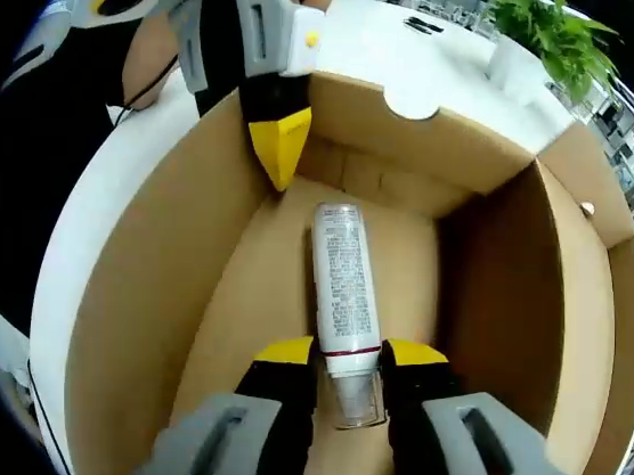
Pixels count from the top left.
Distance, the point at x=311, y=261 to the white pot seen at x=513, y=70?
roughly 54.2 centimeters
So how far is the point at x=463, y=190 from the point at x=526, y=201?
roughly 4.5 centimeters
Depth of the white pot seen at x=513, y=70 from the viewer?
roughly 26.7 centimeters
how far is it the point at x=351, y=198 to the point at x=168, y=75
roughly 31.1 centimeters
